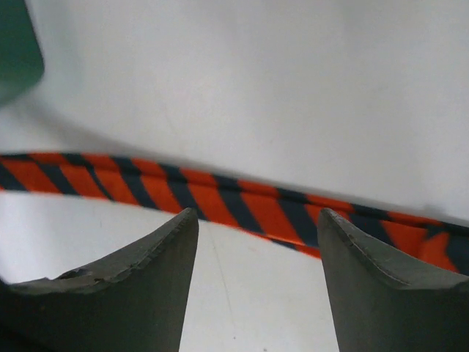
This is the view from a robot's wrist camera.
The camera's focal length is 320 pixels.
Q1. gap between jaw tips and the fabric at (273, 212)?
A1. about 11 centimetres

